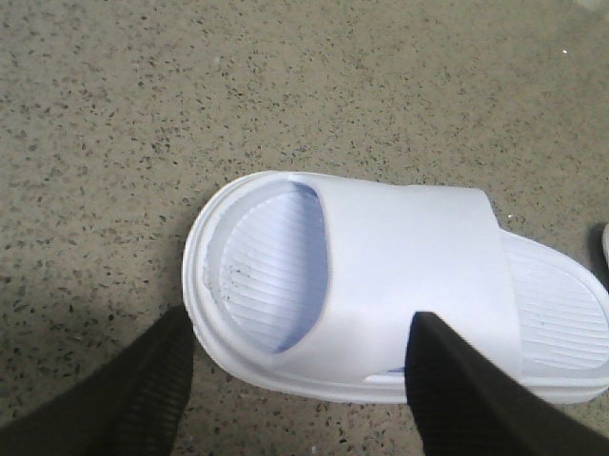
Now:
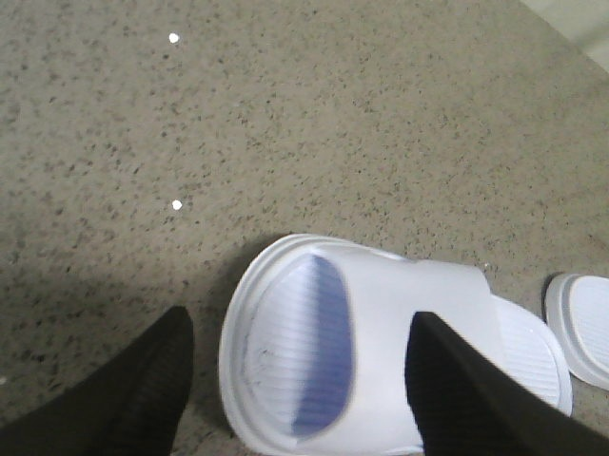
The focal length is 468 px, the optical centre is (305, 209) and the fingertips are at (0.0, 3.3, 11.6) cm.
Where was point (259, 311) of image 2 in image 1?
[229, 230]
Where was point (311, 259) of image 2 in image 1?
[293, 190]
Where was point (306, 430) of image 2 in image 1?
[282, 348]
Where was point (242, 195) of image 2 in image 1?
[223, 139]
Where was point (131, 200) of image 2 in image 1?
[106, 140]
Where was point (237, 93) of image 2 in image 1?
[216, 49]
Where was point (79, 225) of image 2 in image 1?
[52, 161]
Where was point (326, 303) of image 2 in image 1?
[310, 232]
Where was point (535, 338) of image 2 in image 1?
[571, 282]
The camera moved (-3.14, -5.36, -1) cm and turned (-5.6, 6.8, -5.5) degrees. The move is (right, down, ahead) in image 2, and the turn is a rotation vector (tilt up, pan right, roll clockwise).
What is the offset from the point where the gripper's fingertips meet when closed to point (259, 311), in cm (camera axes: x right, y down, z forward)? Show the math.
Match in image 1: (229, 230)
Lens distortion: small
Without the rotation = (229, 230) rotated by (5.6, -6.8, 5.5) degrees = (171, 174)
Parallax in y = 174 - 311 = -137 px
Pixels from centre = 174 - 209 = -35 px
Depth = (focal length · move down - pixels from centre · move ahead) / parallax = (468 · (-5.36) - (-35) · (-1)) / (-137) = (-2508.48 - 35) / (-137) = -2543.48 / (-137) = 18.6 cm
Right of the camera = (x - centre x) · depth / focal length = (259 - 305) · 18.6 / 468 = -1.8 cm
Down from the camera = (y - centre y) · depth / focal length = (311 - 209) · 18.6 / 468 = 4.1 cm
Offset = (right, down, depth) - fingertips = (-1.8, 4.1, 18.6) - (0.0, 3.3, 11.6) = (-1.8, 0.8, 7.0) cm
Would the fingertips close on that exact spot? no
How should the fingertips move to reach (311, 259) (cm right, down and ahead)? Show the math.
Match in image 1: (293, 190)
Lens distortion: small
Without the rotation = (293, 190) rotated by (5.6, -6.8, 5.5) degrees = (241, 140)
Parallax in y = 140 - 259 = -119 px
Pixels from centre = 140 - 209 = -69 px
Depth = (focal length · move down - pixels from centre · move ahead) / parallax = (468 · (-5.36) - (-69) · (-1)) / (-119) = (-2508.48 - 69) / (-119) = -2577.48 / (-119) = 21.7 cm
Right of the camera = (x - centre x) · depth / focal length = (311 - 305) · 21.7 / 468 = 0.3 cm
Down from the camera = (y - centre y) · depth / focal length = (259 - 209) · 21.7 / 468 = 2.3 cm
Offset = (right, down, depth) - fingertips = (0.3, 2.3, 21.7) - (0.0, 3.3, 11.6) = (0.3, -1.0, 10.1) cm
Would the fingertips close on that exact spot? no
